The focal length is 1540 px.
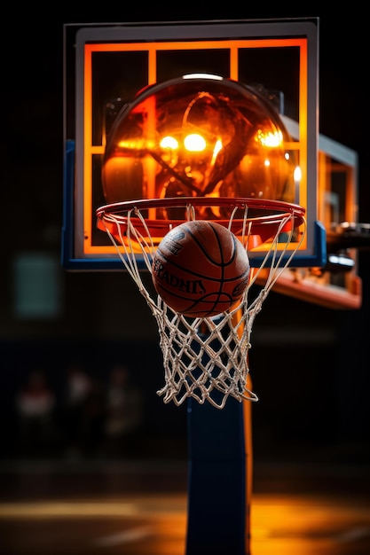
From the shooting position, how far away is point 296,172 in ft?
22.9

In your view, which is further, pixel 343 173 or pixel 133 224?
pixel 343 173

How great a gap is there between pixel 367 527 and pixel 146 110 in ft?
31.6

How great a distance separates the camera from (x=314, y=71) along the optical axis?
6.96 metres

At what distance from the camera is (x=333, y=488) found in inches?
765

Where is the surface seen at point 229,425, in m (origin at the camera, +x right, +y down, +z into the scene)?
(0.24, 0.79, 8.30)

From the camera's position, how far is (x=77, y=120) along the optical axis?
7166 mm

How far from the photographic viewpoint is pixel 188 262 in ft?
18.6

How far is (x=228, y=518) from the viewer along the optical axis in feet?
27.1

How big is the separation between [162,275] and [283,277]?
2.68 meters

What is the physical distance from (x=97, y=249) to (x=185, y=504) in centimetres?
1094

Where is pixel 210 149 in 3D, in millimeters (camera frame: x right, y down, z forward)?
(115, -572, 6890)

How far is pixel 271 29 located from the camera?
6964mm

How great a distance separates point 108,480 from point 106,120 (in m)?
13.4

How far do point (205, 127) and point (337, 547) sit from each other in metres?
8.05

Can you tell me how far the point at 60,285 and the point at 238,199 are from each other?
22.5 m

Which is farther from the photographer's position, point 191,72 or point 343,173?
point 343,173

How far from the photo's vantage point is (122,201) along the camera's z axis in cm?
683

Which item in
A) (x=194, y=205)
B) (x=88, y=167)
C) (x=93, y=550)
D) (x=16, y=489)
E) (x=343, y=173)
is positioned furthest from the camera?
(x=16, y=489)

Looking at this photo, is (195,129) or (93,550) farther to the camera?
(93,550)

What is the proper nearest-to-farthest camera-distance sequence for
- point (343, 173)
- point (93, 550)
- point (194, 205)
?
1. point (194, 205)
2. point (343, 173)
3. point (93, 550)

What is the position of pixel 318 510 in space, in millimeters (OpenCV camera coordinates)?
(1492, 2594, 17195)

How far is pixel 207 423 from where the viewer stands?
8352 mm
